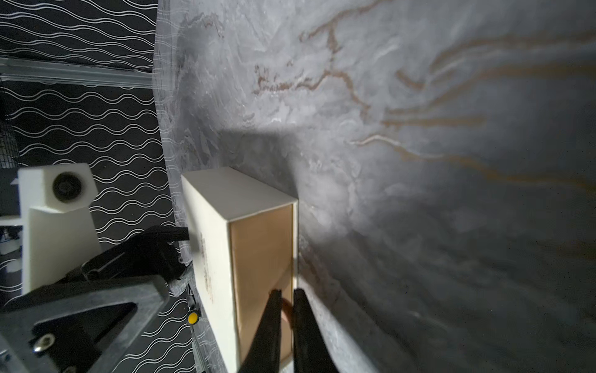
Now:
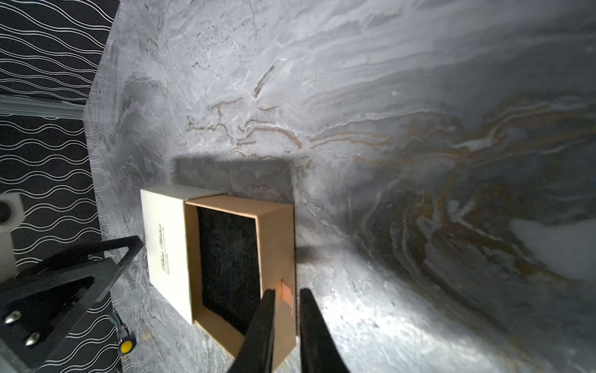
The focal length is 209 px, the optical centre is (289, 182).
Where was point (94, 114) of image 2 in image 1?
[158, 82]
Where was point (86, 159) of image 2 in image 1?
[157, 129]
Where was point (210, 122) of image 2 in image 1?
[305, 70]
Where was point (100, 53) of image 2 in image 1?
[156, 7]
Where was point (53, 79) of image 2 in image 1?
[122, 45]
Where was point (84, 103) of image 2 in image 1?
[151, 70]
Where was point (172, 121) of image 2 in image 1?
[231, 79]
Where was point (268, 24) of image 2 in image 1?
out of view
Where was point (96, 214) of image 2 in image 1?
[167, 183]
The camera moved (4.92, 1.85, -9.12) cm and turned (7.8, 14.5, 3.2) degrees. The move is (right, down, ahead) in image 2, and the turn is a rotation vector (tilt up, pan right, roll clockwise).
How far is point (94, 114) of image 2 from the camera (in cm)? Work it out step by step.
Match in image 1: (158, 82)
Lens distortion: small, but non-square pixels can throw off triangulation
Depth ≈ 47.0 cm
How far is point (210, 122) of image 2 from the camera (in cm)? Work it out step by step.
Match in image 1: (305, 70)
Lens distortion: small, but non-square pixels can throw off triangulation
Depth ≈ 17.8 cm
